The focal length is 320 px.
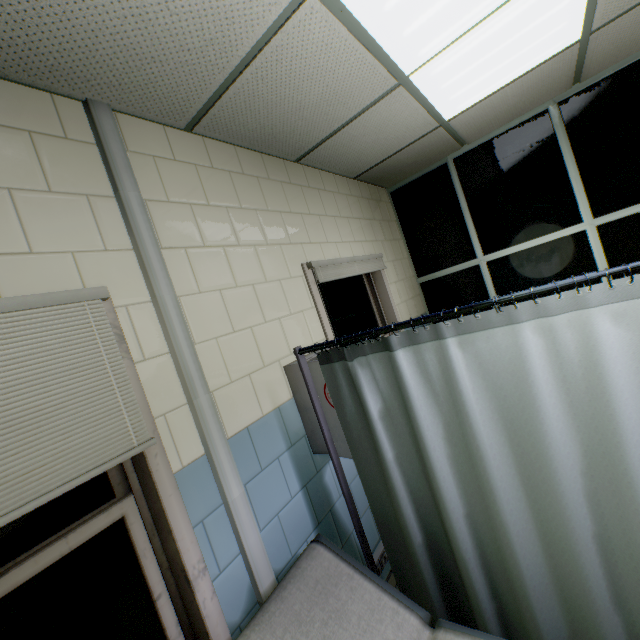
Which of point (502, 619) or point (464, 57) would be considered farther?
point (464, 57)

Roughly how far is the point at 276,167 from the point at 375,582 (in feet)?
8.62

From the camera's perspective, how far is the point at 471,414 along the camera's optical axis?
1.27 meters

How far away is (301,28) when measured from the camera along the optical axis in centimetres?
144

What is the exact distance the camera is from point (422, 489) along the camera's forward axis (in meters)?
1.52

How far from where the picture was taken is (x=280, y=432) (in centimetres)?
187

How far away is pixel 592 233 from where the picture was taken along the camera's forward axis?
3.15 meters

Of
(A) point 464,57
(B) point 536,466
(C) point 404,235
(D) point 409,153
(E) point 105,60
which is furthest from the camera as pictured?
(C) point 404,235

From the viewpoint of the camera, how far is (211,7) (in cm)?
122

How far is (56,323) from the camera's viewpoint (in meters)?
1.14

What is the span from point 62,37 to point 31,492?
1.56 m

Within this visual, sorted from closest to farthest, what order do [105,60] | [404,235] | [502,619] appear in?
[105,60] < [502,619] < [404,235]

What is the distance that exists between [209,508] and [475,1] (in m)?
2.78

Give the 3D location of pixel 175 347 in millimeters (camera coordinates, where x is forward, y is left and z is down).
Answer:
(1457, 658, 125)

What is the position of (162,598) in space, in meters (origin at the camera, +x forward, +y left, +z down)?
(1.32, 0.65, 1.15)

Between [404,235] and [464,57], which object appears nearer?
[464,57]

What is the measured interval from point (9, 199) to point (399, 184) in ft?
12.6

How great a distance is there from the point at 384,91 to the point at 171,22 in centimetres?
137

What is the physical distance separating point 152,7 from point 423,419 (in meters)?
1.89

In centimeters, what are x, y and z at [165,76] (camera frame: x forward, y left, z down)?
(145, 70, -110)

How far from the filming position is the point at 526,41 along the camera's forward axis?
208cm

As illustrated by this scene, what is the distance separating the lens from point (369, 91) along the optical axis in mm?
2047
